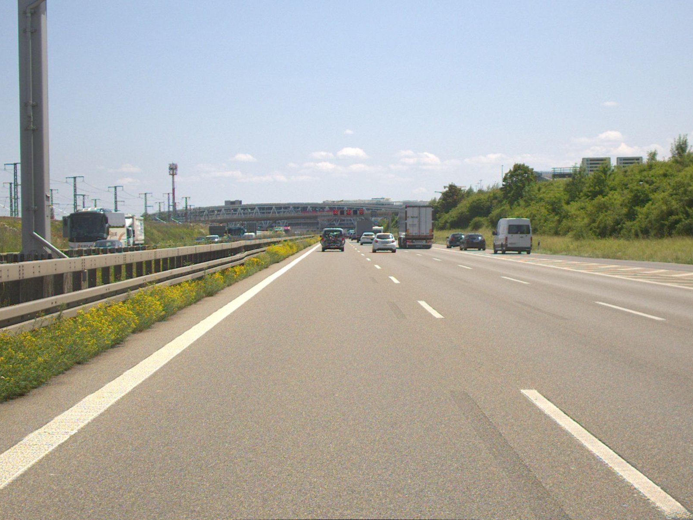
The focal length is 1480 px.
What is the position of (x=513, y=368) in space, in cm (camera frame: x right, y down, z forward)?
(179, 116, 1584)

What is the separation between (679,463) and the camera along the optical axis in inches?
375

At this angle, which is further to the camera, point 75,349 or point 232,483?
point 75,349

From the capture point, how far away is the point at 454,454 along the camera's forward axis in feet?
32.7

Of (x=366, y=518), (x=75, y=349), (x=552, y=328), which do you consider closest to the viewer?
(x=366, y=518)

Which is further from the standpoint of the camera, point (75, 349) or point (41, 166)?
point (41, 166)

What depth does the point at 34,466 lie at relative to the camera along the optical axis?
9.36 metres

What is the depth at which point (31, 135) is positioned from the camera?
80.3ft

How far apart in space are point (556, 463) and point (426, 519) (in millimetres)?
2058

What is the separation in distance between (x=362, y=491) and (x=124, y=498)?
134 cm

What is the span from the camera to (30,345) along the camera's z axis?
13.7 m

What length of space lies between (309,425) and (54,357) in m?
3.26

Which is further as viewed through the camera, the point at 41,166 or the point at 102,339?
the point at 41,166

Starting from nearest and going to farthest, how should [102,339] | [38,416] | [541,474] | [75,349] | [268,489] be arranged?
[268,489] → [541,474] → [38,416] → [75,349] → [102,339]

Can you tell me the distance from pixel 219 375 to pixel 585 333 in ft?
24.6

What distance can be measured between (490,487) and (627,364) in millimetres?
8077

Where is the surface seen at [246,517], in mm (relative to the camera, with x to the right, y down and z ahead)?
(-521, 1329, 7718)

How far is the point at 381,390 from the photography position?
44.9 ft

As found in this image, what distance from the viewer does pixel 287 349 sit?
1820 cm

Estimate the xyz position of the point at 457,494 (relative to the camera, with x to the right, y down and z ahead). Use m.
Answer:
(0.63, 1.32, 8.40)

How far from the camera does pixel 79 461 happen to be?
9.53 metres

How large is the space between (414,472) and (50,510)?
7.74 ft

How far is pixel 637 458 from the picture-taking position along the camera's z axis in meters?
9.73
